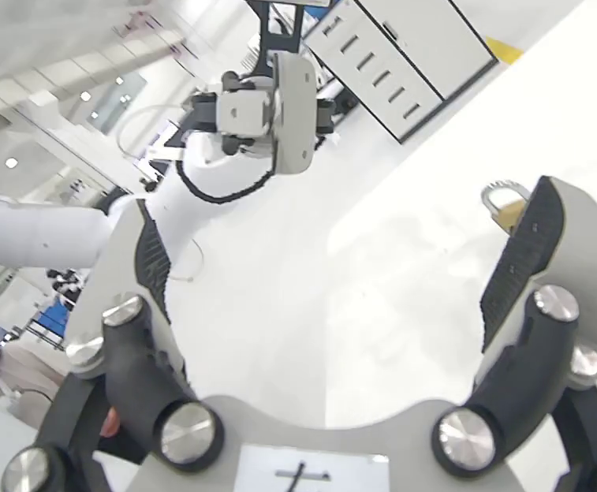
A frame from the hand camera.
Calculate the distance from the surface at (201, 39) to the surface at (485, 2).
4.235 m
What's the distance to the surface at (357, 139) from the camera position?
2.884 m
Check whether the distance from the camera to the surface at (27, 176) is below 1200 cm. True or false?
true
